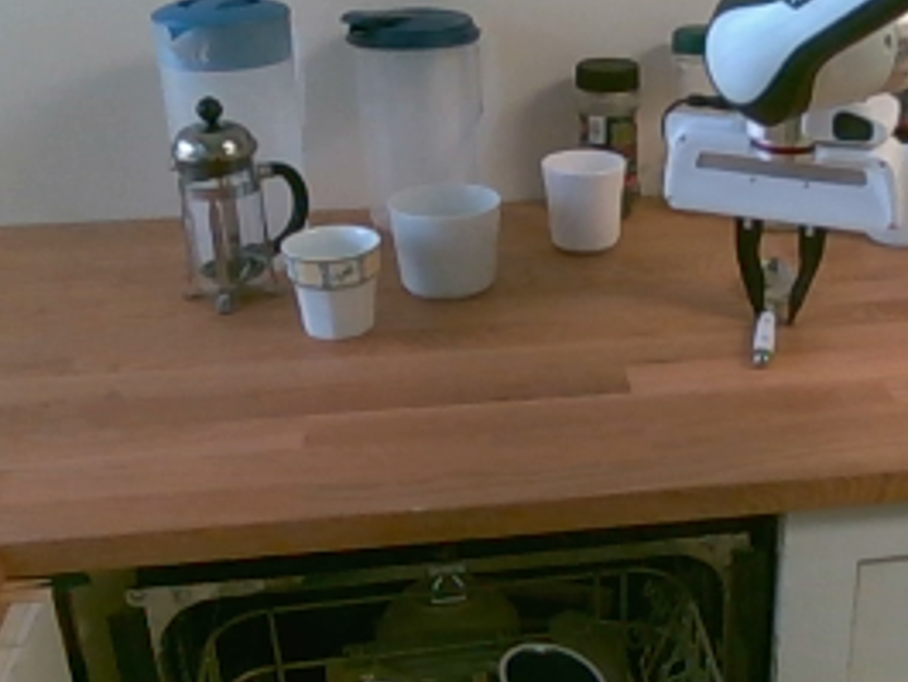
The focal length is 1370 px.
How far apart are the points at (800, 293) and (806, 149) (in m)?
0.133
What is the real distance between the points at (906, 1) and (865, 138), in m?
0.239
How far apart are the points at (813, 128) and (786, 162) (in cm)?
5.2
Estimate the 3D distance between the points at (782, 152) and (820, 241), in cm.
8.9
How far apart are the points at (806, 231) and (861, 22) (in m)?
0.304
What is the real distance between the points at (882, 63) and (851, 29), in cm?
10.3
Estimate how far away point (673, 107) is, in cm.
113.0
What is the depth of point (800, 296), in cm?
116.0
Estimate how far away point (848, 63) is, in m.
0.928
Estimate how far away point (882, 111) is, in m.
1.063
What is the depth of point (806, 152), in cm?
108.5
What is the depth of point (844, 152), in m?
1.067
